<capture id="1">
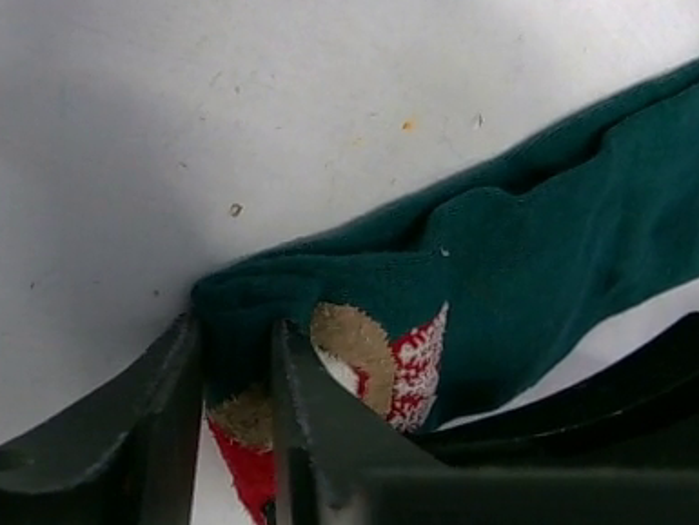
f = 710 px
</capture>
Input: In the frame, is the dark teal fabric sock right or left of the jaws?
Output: right
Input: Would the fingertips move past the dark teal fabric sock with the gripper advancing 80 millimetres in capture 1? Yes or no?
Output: yes
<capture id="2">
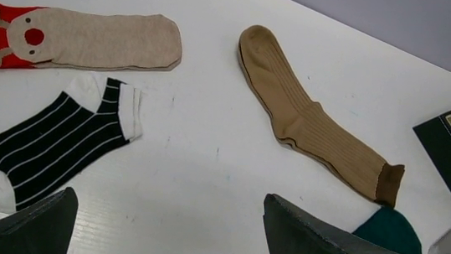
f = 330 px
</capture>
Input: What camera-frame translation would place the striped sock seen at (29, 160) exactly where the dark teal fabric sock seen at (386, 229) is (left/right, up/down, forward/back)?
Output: 434 millimetres right, then 93 millimetres down, then 103 millimetres forward
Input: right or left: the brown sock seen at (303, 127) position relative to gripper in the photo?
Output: right
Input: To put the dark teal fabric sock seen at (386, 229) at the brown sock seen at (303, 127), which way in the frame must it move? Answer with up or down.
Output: up
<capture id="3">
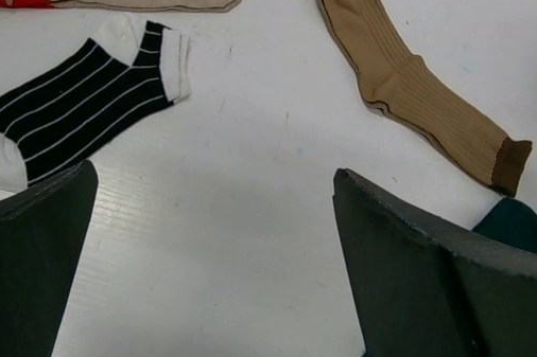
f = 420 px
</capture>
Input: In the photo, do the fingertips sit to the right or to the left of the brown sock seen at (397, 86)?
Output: left
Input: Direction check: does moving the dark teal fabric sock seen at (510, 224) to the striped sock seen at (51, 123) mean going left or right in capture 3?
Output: left
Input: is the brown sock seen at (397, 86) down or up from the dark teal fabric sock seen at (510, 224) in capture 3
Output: up
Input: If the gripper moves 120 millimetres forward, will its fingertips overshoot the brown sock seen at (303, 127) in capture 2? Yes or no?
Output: no
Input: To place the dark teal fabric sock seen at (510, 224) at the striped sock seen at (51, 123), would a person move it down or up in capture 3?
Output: up
